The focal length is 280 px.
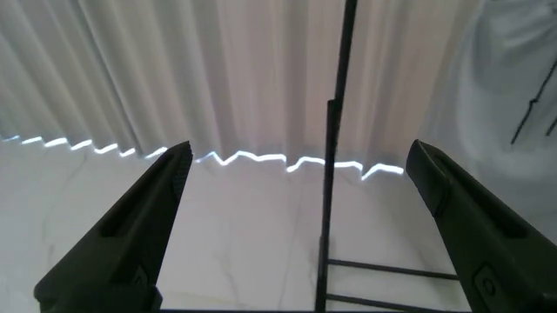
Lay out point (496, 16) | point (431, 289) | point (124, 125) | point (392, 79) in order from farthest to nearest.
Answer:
point (124, 125) > point (392, 79) > point (431, 289) > point (496, 16)

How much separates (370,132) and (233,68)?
2.511ft

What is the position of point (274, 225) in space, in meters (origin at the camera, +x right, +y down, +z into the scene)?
(-0.007, 0.311, 1.322)

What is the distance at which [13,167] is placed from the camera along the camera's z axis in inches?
68.85

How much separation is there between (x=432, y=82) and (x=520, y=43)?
2.252 feet

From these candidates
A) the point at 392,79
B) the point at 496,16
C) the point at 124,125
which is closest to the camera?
the point at 496,16

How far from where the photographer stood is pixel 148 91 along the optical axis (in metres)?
1.51

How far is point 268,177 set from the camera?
1577mm

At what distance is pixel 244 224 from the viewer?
133.4cm

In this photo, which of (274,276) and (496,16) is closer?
(496,16)

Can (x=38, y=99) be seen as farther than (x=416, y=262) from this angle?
Yes

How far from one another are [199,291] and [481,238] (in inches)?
44.29

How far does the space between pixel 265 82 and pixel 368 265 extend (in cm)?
95.9

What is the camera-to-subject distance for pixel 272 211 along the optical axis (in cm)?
138.8

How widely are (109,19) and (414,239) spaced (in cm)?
170.2

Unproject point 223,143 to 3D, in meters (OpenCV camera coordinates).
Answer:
(-0.309, -0.089, 1.657)

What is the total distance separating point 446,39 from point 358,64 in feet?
1.17

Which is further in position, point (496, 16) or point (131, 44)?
point (131, 44)

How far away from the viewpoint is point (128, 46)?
4.464 ft

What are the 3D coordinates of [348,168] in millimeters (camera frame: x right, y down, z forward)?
(408, 51, 1596)

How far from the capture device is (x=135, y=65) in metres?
1.42

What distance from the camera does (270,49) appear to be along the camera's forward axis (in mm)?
1303

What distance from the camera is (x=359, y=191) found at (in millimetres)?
1461
